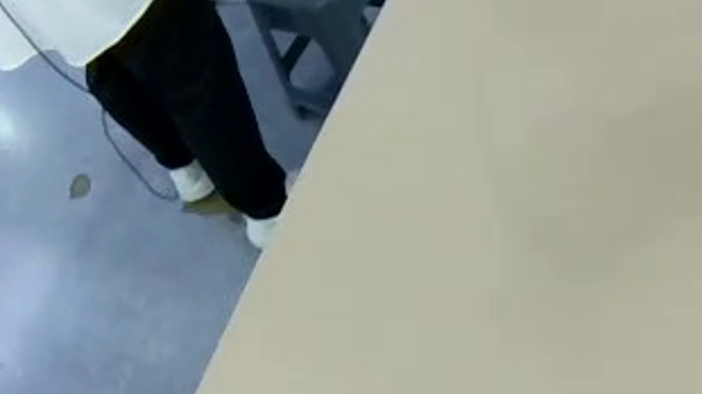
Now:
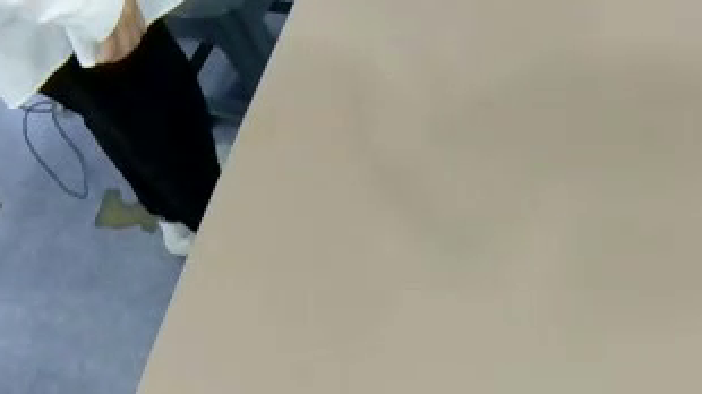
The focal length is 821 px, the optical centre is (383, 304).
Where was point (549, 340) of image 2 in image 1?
[621, 379]
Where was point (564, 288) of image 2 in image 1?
[643, 325]
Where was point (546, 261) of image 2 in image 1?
[626, 294]
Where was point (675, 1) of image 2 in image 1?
out of view
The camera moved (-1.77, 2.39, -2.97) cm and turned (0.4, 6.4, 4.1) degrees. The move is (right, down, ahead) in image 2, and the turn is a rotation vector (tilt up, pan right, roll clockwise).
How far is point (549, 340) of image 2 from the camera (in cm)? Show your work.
Same point in image 1: (621, 379)
Lens distortion: too large to triangulate
Depth by eye ≈ 71.5 cm
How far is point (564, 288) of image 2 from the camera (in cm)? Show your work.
Same point in image 1: (643, 325)
Lens distortion: too large to triangulate
Depth by eye ≈ 73.1 cm
